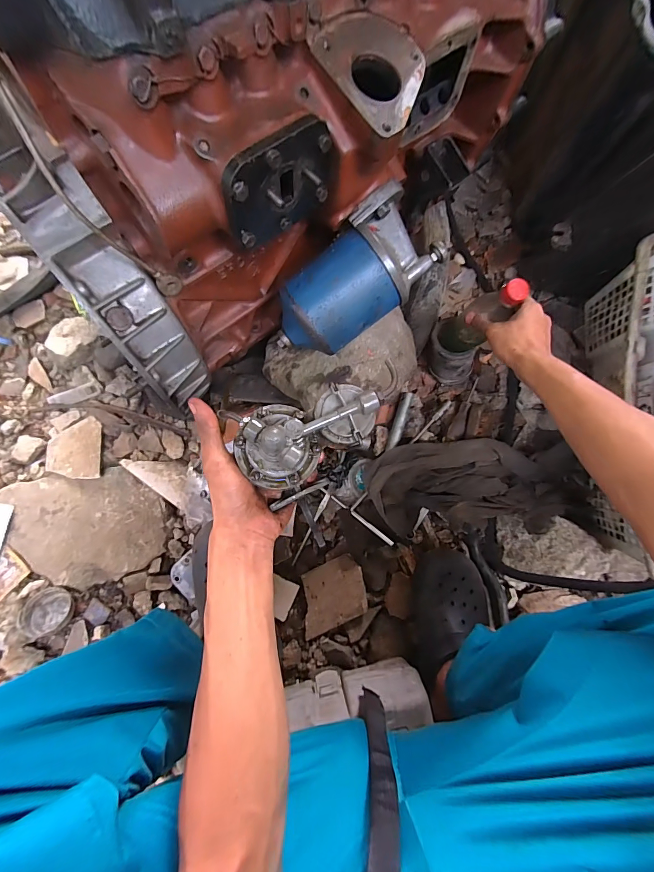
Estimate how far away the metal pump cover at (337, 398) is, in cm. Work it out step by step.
Opposite edges: (346, 384), (346, 448)
Real size ~ 5.9 cm
Apparent size = 448 - 384 = 64 px
Focal length ~ 370 px
Distance from the camera = focal length * real size / apparent size = 370 * 5.9 / 64 = 34.1 cm
